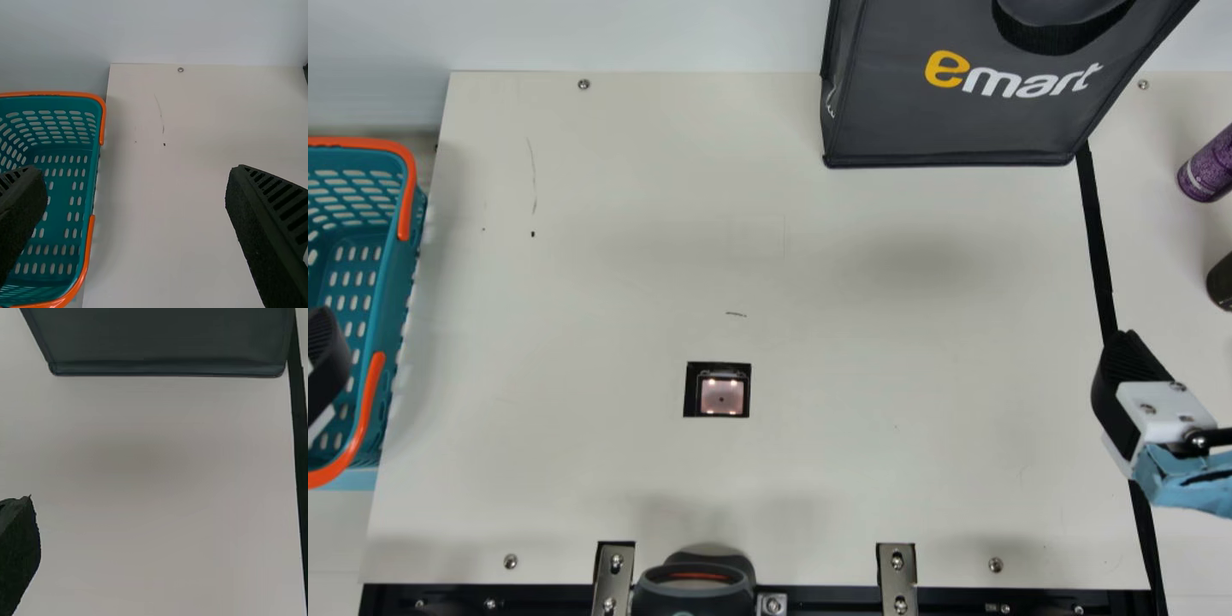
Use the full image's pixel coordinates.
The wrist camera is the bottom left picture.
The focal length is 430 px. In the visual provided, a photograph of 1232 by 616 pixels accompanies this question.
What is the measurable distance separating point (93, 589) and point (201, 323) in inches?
11.58

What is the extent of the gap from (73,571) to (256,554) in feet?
0.615

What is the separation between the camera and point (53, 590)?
0.433 m

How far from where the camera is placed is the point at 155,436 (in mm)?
501

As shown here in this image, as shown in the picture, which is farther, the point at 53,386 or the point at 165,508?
the point at 53,386

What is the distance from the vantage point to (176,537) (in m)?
0.443

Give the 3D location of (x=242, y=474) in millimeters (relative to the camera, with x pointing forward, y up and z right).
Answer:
(466, -14, 99)

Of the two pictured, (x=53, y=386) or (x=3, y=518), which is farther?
(x=53, y=386)

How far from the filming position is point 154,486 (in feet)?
1.548

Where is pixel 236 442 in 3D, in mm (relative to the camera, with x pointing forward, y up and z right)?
(486, 22, 95)

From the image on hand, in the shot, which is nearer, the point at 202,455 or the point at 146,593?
the point at 146,593

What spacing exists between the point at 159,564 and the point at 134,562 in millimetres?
26

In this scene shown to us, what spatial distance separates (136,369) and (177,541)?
0.726ft

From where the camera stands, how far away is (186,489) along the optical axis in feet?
1.531

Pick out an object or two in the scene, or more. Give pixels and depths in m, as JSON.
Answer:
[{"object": "bag", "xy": [160, 324], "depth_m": 0.456}]

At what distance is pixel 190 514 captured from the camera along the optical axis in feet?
1.483

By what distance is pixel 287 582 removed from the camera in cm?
40.7

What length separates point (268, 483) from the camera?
1.503 ft
